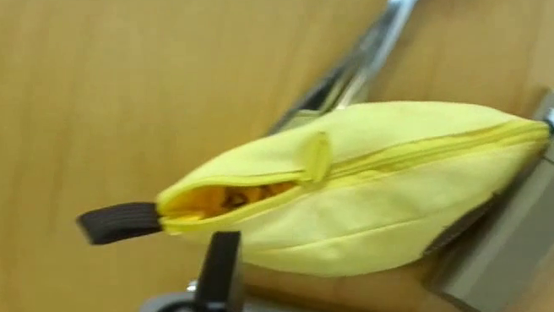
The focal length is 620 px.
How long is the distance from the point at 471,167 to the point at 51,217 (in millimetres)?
235

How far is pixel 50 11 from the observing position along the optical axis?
0.34m

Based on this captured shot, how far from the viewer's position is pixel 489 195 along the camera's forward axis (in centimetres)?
31.8

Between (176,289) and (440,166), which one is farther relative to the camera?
(176,289)

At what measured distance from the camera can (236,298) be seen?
14.2 cm

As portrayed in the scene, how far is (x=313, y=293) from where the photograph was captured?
1.207 feet

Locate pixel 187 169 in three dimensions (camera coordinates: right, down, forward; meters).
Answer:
(-0.051, 0.008, 0.359)

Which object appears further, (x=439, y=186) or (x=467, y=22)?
(x=467, y=22)

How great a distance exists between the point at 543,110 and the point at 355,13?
4.84 inches

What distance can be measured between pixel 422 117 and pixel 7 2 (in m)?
0.23

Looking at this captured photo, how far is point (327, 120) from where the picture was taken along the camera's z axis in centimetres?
31.7

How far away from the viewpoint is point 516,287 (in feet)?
1.08

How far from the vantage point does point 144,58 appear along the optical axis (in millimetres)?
350

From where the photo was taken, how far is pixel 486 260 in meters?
0.33

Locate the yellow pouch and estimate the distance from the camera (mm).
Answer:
(367, 220), 310 mm

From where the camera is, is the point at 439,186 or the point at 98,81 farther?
the point at 98,81

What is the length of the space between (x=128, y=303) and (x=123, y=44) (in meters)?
0.15

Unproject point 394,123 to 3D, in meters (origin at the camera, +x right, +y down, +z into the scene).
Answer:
(0.060, -0.017, 0.312)
